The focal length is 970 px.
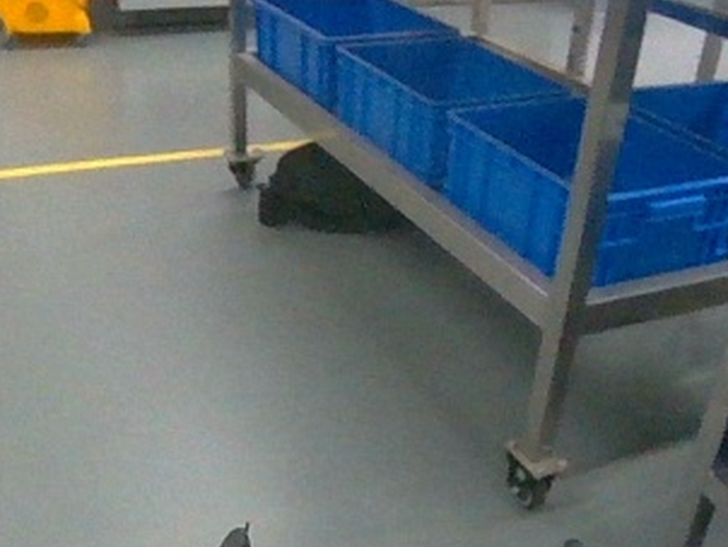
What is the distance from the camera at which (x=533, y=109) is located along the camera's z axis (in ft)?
6.172

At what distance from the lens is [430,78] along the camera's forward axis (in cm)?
229.8

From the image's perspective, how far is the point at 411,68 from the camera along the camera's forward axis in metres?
2.273

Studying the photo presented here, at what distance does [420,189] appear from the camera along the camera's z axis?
184.5 cm

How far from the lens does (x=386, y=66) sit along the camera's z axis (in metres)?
2.244

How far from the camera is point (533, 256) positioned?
1.587m

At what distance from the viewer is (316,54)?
222.1cm

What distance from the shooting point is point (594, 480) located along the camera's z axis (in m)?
1.724
